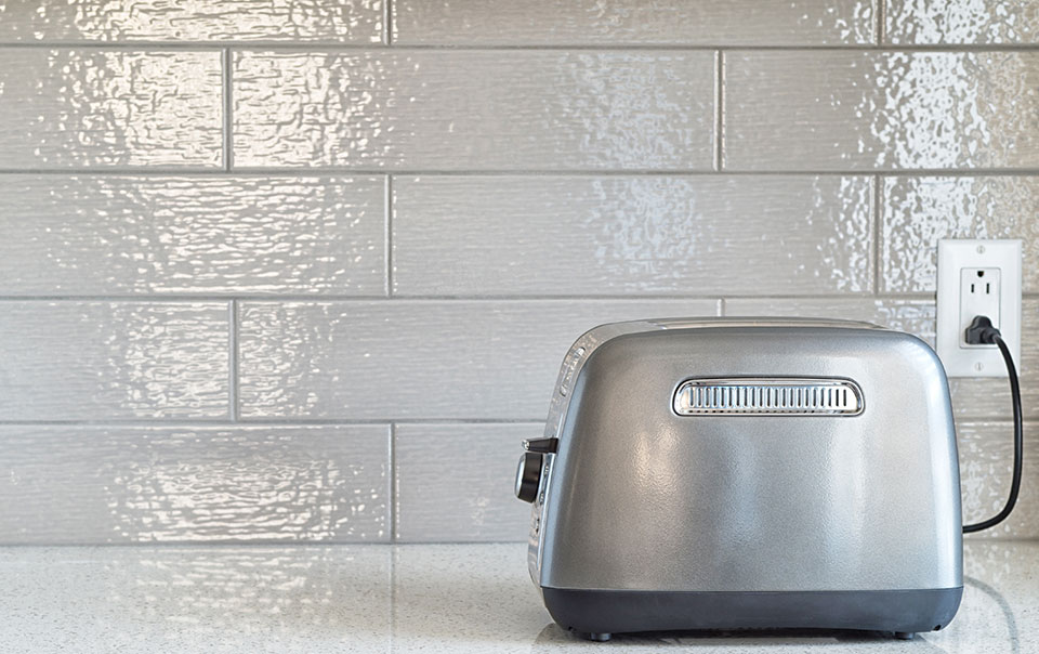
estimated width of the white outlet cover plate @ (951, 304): 0.2 feet
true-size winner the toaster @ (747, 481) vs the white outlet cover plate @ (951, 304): The toaster
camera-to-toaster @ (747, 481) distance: 3.3 feet
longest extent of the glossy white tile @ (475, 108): 1.3 feet
